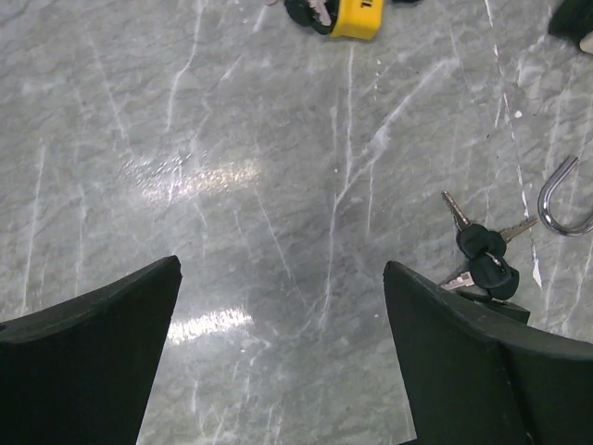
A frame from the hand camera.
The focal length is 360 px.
How far in the gripper's pointing direction does the black key @ (488, 269) lie beyond the fingertips, in centimeters? A rough figure will do. Answer in a sentence.
Answer: The along-axis distance from the fingertips to the black key @ (488, 269) works out to 8 cm.
How far left or right of the fingertips is the yellow lock, in centimeters? A rough figure will do. Answer in a sentence.
Answer: Centering the tool tip on the yellow lock calls for a sideways translation of 5 cm to the right.
Say whether the black key @ (488, 269) is left of the gripper.
Answer: No.
